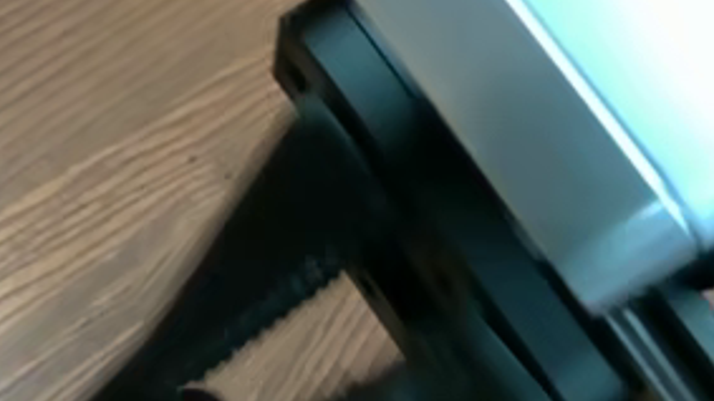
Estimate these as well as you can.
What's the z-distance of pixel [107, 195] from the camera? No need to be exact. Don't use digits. forty-five centimetres
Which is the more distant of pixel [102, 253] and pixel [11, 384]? pixel [102, 253]
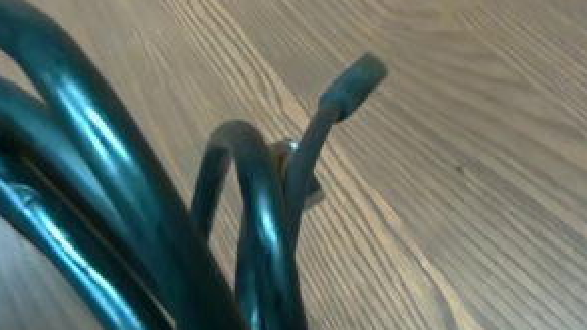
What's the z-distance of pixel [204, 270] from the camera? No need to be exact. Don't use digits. seven centimetres
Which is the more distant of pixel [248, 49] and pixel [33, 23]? pixel [248, 49]
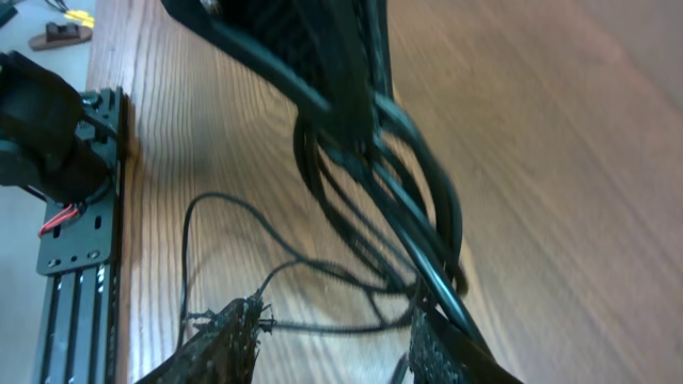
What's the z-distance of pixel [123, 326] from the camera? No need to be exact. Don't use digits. thirty-four centimetres
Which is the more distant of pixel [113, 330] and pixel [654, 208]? pixel [654, 208]
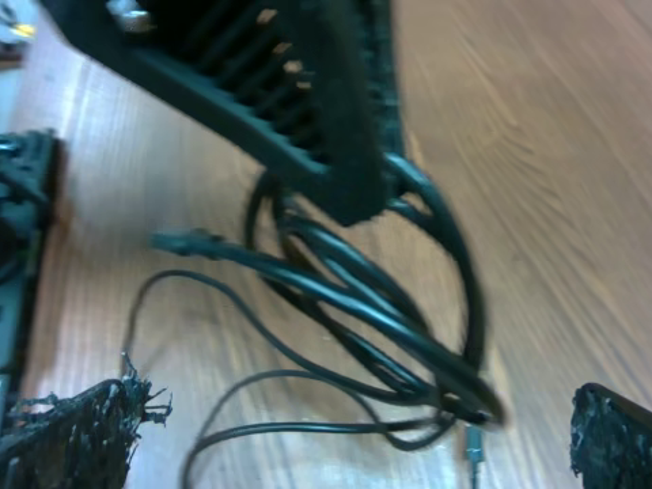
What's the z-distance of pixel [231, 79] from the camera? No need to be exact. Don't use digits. ten centimetres
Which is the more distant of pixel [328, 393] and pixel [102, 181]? pixel [102, 181]
